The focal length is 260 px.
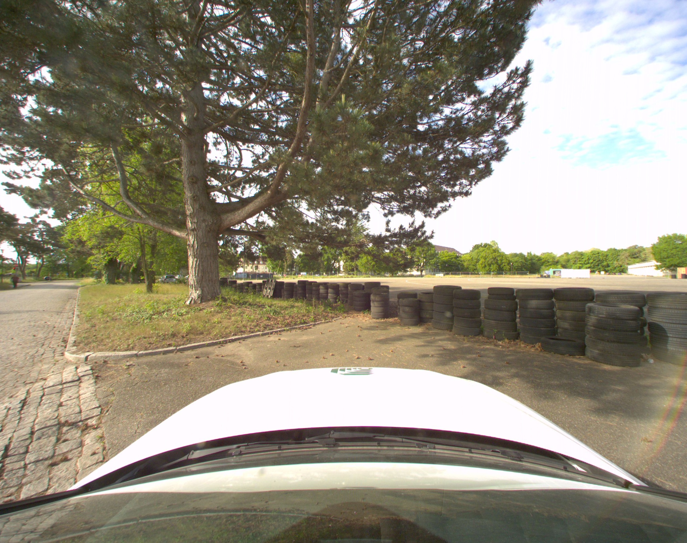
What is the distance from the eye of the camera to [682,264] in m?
70.9

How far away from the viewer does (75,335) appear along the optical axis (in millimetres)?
6570

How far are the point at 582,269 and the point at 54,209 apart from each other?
100.0 meters

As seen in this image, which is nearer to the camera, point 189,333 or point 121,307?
point 189,333

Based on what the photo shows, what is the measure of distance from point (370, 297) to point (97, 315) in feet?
31.9

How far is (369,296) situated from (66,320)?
36.4 feet

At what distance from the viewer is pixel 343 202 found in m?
4.78

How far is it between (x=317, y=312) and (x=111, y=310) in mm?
8176

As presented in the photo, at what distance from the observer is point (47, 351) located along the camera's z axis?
523cm

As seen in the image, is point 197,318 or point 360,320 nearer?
point 197,318

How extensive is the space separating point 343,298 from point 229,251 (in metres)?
7.93

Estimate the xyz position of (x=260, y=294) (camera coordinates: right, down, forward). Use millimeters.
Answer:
(-4923, 1361, 14369)

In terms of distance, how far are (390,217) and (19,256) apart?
327 ft

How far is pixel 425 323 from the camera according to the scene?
7589 millimetres

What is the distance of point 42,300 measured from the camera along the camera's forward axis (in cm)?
1749

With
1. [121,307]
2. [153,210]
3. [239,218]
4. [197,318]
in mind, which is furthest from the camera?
[153,210]

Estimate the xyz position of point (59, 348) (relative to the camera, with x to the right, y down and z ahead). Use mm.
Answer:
(-6128, 1643, 5451)

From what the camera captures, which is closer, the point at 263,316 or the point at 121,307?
the point at 263,316

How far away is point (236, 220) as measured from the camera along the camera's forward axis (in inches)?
355

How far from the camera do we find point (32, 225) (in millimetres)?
77920

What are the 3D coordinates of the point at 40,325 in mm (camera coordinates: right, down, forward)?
(-9842, 1743, 8230)

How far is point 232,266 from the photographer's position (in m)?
16.4

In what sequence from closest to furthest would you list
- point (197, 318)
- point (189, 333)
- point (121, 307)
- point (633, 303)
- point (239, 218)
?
1. point (633, 303)
2. point (189, 333)
3. point (197, 318)
4. point (239, 218)
5. point (121, 307)
